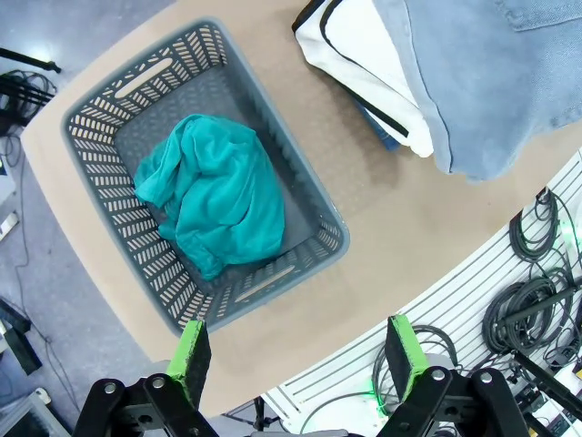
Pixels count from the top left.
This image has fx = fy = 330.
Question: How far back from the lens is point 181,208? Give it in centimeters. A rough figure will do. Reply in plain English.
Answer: In camera coordinates, point 181,208 has a depth of 39 cm.

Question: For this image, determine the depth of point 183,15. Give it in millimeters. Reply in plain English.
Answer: Along the camera's viewing axis, point 183,15 is 419 mm out.

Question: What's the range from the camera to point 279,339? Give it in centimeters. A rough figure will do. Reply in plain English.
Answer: Along the camera's viewing axis, point 279,339 is 48 cm out.

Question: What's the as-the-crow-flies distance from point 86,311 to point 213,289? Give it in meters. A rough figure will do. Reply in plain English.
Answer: The distance separating point 86,311 and point 213,289 is roughly 1.28 m.

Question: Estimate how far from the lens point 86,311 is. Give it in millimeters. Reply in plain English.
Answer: Point 86,311 appears at a camera distance of 1330 mm.

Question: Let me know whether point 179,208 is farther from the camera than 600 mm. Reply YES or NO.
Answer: NO

